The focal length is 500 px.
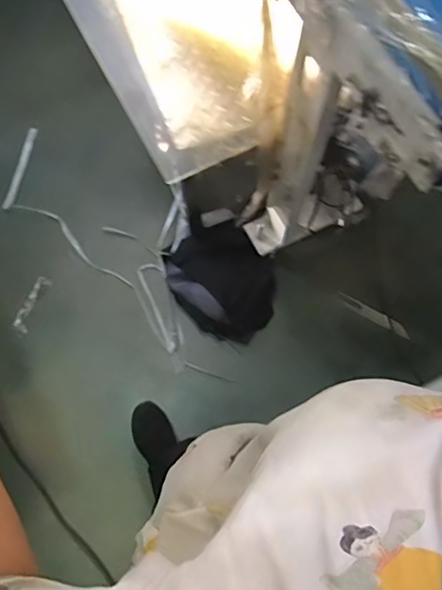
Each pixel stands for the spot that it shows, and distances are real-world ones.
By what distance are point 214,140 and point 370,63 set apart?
0.45 meters

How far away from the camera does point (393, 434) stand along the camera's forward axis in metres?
0.24

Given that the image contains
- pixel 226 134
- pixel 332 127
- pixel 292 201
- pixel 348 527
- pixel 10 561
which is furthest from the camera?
pixel 292 201

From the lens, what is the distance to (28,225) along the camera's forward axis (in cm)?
148.2

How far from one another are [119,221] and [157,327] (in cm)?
35.6

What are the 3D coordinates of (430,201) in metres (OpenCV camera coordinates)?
(0.584, -0.261, 1.401)

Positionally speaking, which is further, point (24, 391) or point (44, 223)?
point (44, 223)

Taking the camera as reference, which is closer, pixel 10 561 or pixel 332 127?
pixel 10 561

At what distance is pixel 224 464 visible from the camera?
506mm

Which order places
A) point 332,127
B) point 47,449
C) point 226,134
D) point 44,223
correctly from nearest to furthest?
1. point 332,127
2. point 226,134
3. point 47,449
4. point 44,223

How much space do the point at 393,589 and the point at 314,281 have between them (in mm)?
1282

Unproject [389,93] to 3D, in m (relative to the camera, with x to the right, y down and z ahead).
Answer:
(0.217, -0.260, 0.643)

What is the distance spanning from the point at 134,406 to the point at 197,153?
666 mm

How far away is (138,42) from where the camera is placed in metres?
1.34

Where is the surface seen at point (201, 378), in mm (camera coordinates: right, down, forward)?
(-52, 222, 1344)

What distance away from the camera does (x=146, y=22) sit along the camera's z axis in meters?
1.32

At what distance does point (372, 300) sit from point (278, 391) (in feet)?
1.23

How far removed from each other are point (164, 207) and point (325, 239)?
1.606 feet

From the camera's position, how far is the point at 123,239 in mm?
1484

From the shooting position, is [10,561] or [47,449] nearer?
[10,561]

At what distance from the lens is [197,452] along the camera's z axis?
0.53 meters

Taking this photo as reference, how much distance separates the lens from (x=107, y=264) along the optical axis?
145.9cm

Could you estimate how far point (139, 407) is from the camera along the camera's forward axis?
4.305 feet
